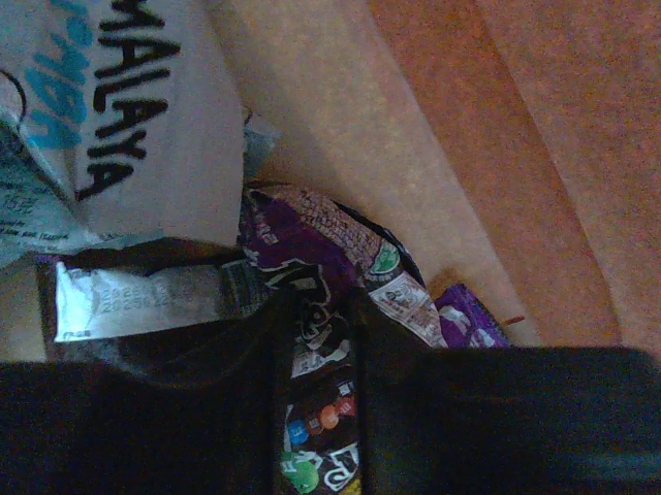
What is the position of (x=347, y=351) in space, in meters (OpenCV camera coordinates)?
(0.003, 0.036, 0.138)

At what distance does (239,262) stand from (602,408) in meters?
0.115

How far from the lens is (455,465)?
33 millimetres

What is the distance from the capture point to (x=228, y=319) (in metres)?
0.135

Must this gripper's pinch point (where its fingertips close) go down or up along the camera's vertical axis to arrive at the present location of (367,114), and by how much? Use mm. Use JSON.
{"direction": "up", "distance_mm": 69}

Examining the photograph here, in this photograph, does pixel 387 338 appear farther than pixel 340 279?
No

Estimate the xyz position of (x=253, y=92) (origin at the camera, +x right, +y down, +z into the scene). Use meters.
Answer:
(-0.031, -0.055, 0.147)

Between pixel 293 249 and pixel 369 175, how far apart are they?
0.061 metres

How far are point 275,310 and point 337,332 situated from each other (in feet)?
0.092

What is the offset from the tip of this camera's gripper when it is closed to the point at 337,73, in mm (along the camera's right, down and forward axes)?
(3, -82, 5)

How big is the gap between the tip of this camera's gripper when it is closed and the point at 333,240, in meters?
0.024

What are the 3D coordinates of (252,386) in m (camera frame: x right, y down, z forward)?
(-0.017, 0.027, 0.078)

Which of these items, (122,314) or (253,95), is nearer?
(122,314)

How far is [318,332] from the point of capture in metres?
0.134

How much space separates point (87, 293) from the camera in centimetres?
11.1

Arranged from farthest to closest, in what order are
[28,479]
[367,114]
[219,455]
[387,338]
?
[367,114] → [387,338] → [219,455] → [28,479]

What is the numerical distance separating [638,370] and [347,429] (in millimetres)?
125

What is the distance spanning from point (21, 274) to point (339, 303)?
9.4 cm

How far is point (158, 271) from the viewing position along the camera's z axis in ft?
0.397

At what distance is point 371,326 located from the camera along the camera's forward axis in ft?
0.331

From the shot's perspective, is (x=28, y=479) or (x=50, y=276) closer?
(x=28, y=479)

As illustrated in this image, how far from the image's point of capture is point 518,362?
3.4 cm

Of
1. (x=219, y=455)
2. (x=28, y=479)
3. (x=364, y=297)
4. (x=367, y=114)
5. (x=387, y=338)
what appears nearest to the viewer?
(x=28, y=479)

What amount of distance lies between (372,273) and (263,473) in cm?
7.4

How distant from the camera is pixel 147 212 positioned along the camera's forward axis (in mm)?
90

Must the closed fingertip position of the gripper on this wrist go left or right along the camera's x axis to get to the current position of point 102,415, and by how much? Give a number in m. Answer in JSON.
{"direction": "left", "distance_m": 0.018}

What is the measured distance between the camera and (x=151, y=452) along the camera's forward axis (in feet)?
0.146
